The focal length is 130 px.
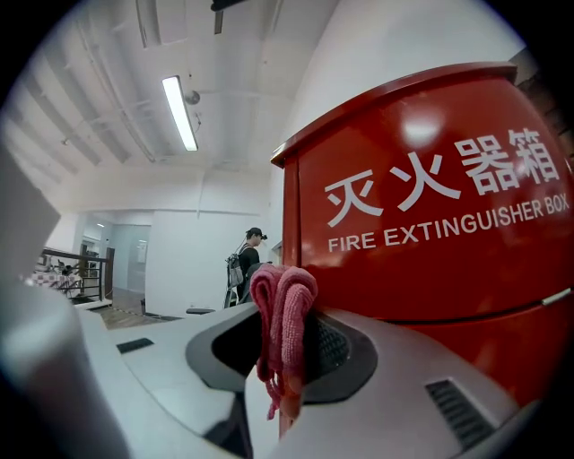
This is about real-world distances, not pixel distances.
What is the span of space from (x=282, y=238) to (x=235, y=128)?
2628 mm

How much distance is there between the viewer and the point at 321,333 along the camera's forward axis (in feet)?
0.241

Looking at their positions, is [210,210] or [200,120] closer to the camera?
[200,120]

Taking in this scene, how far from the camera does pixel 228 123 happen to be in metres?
1.765

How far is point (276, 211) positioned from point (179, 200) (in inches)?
79.81

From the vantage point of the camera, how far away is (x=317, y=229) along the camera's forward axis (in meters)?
0.126

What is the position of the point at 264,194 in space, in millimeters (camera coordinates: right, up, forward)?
(-423, 885, 2880)

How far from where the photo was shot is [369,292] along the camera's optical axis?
0.273 feet

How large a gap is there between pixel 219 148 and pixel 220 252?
203.4 centimetres

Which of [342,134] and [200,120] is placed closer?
[342,134]

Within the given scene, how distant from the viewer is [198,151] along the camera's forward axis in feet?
7.244

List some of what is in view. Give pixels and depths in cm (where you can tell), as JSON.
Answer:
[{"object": "red box", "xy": [430, 205]}, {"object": "pink cloth", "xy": [282, 314], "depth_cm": 8.2}]

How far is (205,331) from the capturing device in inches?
2.18

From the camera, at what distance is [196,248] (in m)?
2.277

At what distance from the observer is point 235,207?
2646mm

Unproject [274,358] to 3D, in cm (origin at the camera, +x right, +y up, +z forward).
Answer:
(-0.6, -8.6, 7.6)

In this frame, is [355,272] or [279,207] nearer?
[355,272]

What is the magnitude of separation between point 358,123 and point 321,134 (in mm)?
46
